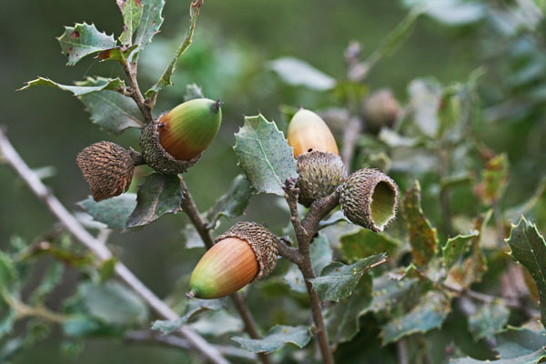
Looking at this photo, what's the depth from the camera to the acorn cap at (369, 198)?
9.7 inches
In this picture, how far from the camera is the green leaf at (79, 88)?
9.8 inches
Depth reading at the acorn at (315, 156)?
10.7 inches
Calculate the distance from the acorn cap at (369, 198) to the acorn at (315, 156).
1.3 inches
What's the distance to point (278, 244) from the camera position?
10.3 inches
